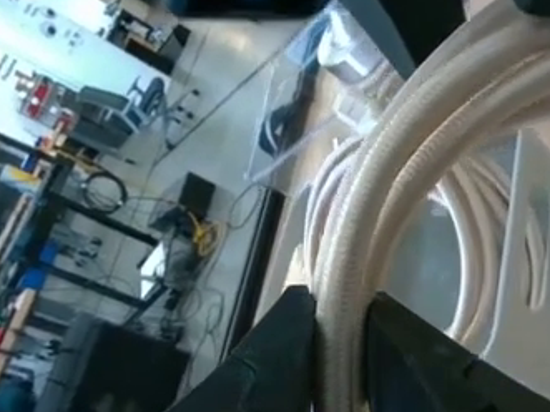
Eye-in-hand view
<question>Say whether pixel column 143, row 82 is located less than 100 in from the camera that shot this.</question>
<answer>no</answer>
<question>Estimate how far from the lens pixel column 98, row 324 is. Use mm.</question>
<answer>2924</answer>
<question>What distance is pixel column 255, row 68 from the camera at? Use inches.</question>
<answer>178.9</answer>
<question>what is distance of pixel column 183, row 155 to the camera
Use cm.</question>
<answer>520.1</answer>
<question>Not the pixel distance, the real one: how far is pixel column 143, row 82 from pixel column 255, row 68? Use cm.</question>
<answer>179.2</answer>
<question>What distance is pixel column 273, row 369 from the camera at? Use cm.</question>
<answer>7.1</answer>
